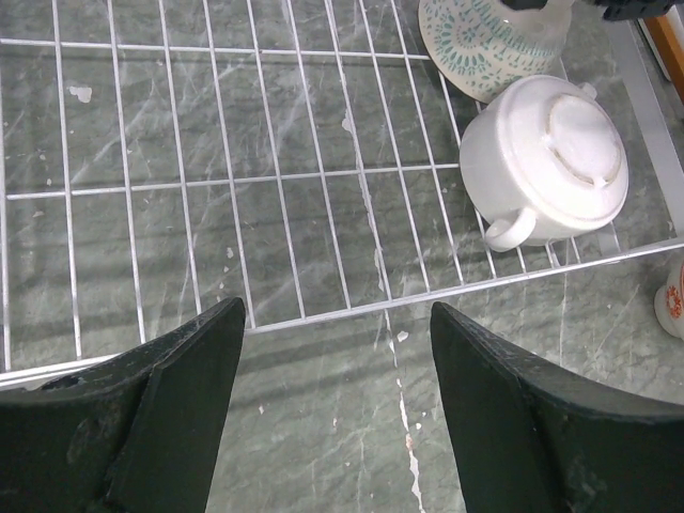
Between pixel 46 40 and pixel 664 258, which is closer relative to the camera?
pixel 46 40

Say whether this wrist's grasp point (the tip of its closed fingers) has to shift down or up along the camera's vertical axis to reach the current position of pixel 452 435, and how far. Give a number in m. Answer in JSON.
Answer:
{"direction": "down", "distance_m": 0.034}

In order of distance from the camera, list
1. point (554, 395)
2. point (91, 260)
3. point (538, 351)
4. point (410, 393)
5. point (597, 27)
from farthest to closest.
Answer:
1. point (597, 27)
2. point (538, 351)
3. point (410, 393)
4. point (91, 260)
5. point (554, 395)

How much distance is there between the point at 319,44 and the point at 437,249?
0.185 m

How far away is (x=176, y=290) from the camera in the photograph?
25.0 centimetres

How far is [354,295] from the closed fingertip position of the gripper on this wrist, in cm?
13.7

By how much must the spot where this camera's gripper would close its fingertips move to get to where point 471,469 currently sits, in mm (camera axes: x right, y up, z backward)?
(32, -35, 44)

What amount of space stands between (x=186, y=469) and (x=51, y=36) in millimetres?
290

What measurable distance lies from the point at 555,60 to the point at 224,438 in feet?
1.079

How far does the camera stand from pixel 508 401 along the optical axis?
0.083 m

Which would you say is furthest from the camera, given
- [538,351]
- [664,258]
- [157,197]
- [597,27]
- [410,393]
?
[597,27]

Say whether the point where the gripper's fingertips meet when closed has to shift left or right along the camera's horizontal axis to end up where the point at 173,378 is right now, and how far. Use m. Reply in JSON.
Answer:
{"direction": "left", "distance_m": 0.038}

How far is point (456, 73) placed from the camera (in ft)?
0.952

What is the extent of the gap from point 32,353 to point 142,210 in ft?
0.319

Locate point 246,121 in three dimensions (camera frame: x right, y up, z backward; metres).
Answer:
(-0.066, 0.096, -0.291)

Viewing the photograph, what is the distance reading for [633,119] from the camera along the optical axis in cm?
43.2

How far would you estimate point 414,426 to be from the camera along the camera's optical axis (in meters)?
0.277

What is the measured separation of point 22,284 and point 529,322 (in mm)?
339

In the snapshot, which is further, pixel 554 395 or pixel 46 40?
pixel 46 40

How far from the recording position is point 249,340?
0.842 feet

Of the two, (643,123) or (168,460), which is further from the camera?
(643,123)

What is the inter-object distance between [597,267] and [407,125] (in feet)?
0.687

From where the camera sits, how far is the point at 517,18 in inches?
10.29

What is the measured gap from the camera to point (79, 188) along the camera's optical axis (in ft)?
0.808

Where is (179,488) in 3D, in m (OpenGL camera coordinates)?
(-0.037, -0.053, -0.095)

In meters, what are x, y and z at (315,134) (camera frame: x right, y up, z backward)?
(-0.018, 0.091, -0.303)

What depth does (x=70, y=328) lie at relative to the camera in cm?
22.8
